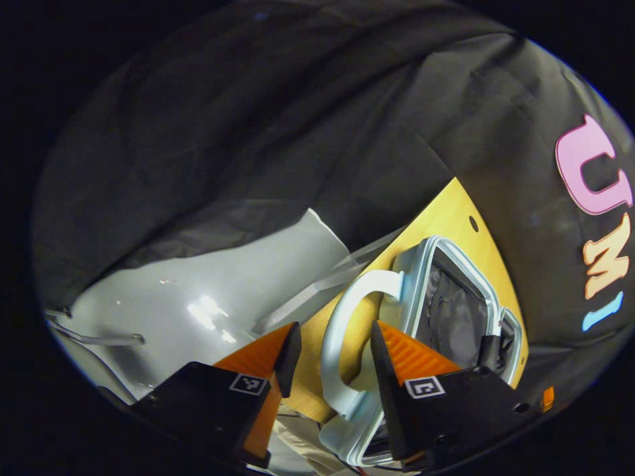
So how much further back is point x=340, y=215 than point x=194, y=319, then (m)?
0.277 m
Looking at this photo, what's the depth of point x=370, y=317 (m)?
0.184 m
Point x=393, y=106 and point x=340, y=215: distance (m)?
0.605 m
